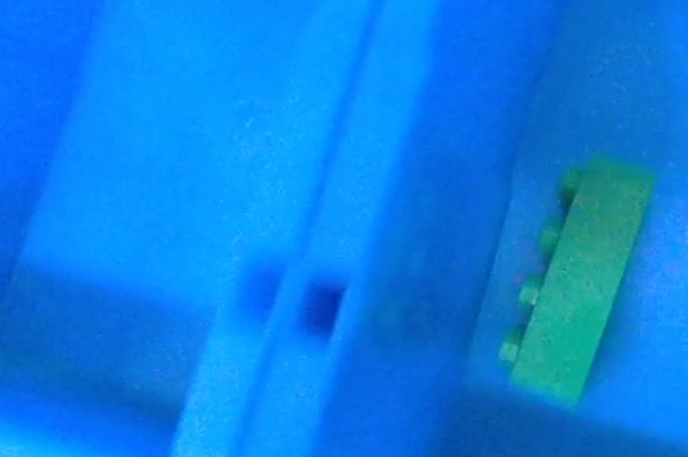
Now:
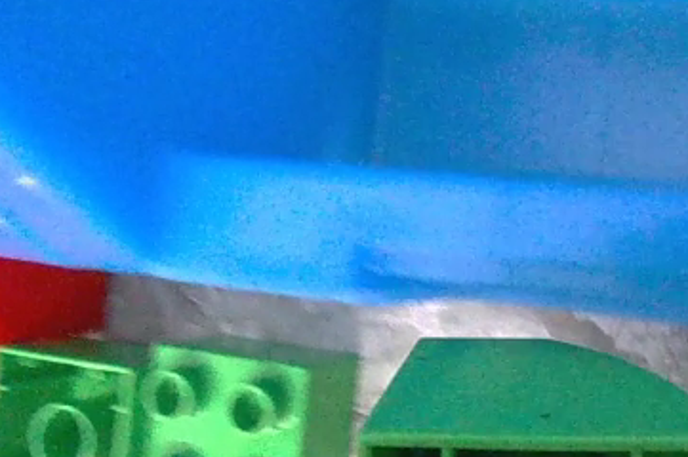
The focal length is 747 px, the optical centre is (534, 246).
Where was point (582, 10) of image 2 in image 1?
[579, 415]
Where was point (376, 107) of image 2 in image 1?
[442, 447]
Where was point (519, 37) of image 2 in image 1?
[538, 422]
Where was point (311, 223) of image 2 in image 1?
out of view
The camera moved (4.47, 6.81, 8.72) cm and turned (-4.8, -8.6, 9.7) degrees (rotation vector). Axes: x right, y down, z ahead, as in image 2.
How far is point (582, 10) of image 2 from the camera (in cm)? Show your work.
Match in image 1: (579, 415)
Lens distortion: small
With the camera's turn undone = (579, 415) rotated by (4.8, 8.6, -9.7) degrees = (714, 334)
Shift in y = 334 - 10 = 324 px
Pixels from centre = 334 - 246 = 88 px
Depth = (focal length * move down - pixels from centre * move ahead) / shift = (747 * 6.81 - 88 * 8.72) / 324 = (5087.07 - 767.36) / 324 = 4319.71 / 324 = 13.3 cm
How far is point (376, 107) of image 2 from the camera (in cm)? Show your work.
Match in image 1: (442, 447)
Lens distortion: small
With the camera's turn undone = (442, 447) rotated by (4.8, 8.6, -9.7) degrees = (584, 384)
Shift in y = 384 - 107 = 277 px
Pixels from centre = 384 - 246 = 138 px
Depth = (focal length * move down - pixels from centre * move ahead) / shift = (747 * 6.81 - 138 * 8.72) / 277 = (5087.07 - 1203.36) / 277 = 3883.71 / 277 = 14.0 cm
